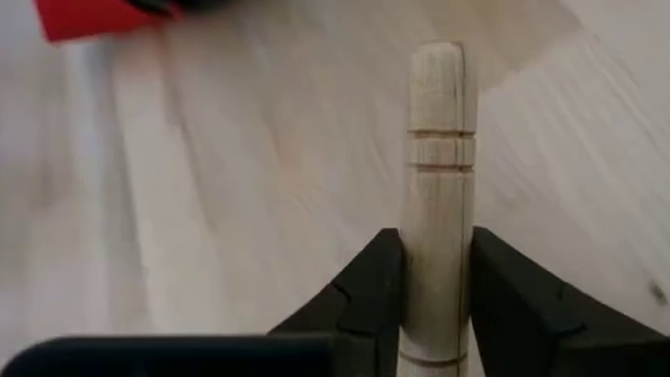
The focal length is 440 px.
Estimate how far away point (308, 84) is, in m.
0.221
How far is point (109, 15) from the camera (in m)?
0.272
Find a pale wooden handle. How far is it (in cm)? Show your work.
Position in the image: (441, 115)
Opposite edges: (400, 226), (471, 229)
Size in the image = sqrt((471 - 400)^2 + (229 - 226)^2) = 71 px
Actual size: about 1.6 cm
Distance from the camera = focal length * actual size / size in the image = 440 * 1.6 / 71 = 9.9 cm
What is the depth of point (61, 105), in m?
0.313
